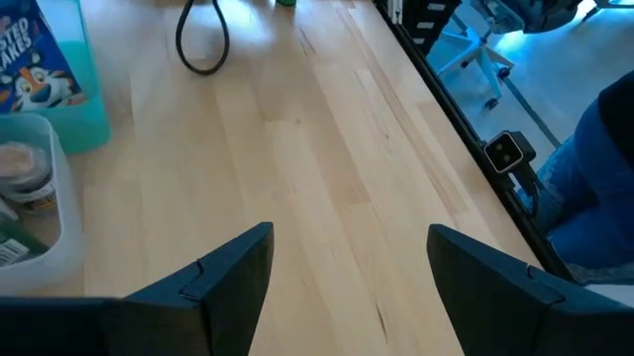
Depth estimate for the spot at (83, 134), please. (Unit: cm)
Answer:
29.7 cm.
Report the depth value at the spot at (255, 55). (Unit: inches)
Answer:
17.7 in.
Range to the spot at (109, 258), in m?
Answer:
0.273 m.
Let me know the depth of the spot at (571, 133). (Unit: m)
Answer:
2.029 m.
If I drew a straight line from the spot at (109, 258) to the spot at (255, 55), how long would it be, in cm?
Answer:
31.4 cm.
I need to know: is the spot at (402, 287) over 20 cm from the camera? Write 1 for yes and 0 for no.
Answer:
1
